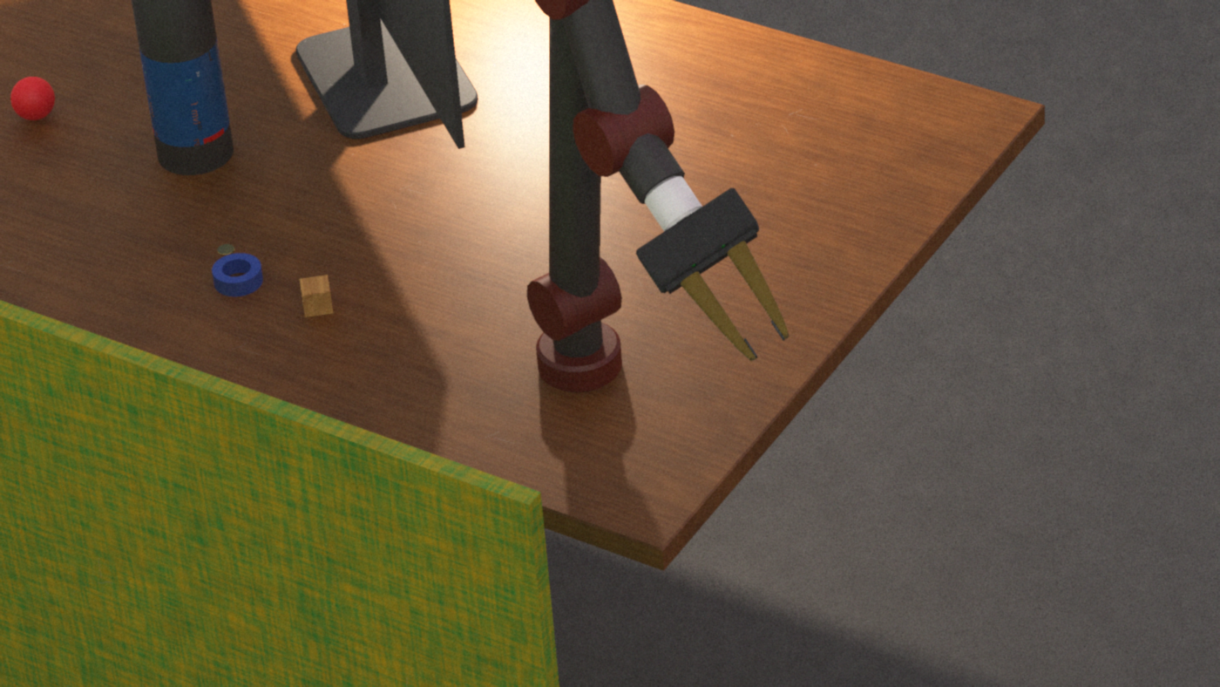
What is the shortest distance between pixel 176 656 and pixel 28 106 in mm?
801

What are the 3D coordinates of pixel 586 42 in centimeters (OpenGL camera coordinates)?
(-2.2, 28.9, -355.1)

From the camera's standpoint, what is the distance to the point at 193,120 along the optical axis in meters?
4.183

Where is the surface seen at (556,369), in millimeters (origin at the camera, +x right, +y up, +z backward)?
(-56, -27, -3863)

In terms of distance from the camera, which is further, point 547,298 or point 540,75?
point 540,75

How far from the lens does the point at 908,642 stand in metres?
4.659

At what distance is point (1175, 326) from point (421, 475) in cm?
194.8

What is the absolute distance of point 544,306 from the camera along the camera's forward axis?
3834 millimetres

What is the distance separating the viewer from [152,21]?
4102 millimetres

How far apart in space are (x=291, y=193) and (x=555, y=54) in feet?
2.207

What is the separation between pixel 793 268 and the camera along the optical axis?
4024 mm

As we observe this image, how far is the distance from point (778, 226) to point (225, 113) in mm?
652

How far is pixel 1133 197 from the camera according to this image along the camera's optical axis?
536.0cm

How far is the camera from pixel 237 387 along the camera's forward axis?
3.532 meters

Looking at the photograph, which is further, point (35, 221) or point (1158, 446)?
point (1158, 446)

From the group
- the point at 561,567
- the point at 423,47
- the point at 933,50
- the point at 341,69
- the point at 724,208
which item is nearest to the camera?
the point at 724,208

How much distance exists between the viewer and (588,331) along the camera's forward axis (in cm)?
385.2
